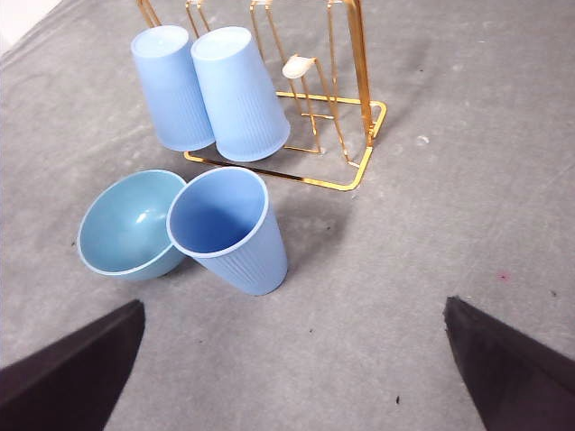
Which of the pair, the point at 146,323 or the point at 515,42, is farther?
the point at 515,42

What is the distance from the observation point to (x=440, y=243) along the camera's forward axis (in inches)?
14.23

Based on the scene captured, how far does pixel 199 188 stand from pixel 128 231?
0.504ft

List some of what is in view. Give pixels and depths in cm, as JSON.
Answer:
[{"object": "cup", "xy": [228, 229], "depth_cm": 37.3}]

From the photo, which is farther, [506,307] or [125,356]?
[506,307]

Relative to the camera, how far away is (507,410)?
91mm

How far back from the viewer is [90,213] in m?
0.421

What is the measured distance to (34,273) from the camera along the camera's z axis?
469 mm

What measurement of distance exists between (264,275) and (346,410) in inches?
4.79

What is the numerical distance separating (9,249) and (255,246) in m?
0.371

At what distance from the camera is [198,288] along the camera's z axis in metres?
0.403

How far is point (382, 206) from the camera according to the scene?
1.305 ft

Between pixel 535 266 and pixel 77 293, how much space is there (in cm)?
44.0

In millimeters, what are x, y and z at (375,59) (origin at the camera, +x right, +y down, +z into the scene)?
(112, -200, 518)

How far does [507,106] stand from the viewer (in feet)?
1.386

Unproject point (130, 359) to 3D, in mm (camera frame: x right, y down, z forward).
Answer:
(-43, 40, 114)

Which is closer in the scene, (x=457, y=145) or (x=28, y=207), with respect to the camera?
(x=457, y=145)

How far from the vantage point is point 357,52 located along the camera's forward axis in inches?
13.80
